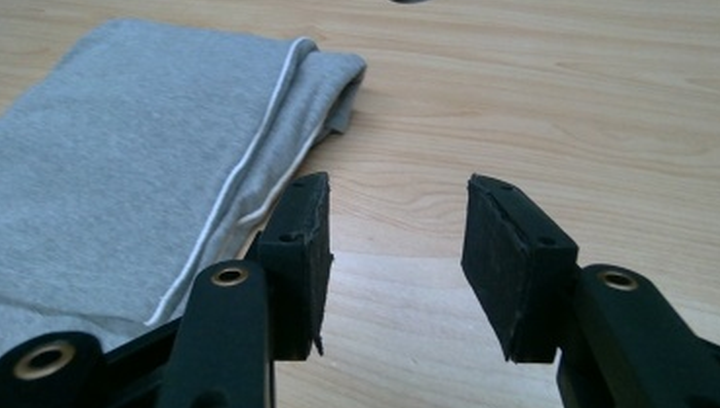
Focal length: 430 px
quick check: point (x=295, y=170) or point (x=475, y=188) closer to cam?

point (x=475, y=188)

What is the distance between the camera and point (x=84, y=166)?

23.4 centimetres

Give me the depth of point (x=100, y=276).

20.8 centimetres

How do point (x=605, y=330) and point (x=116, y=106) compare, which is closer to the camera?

point (x=605, y=330)

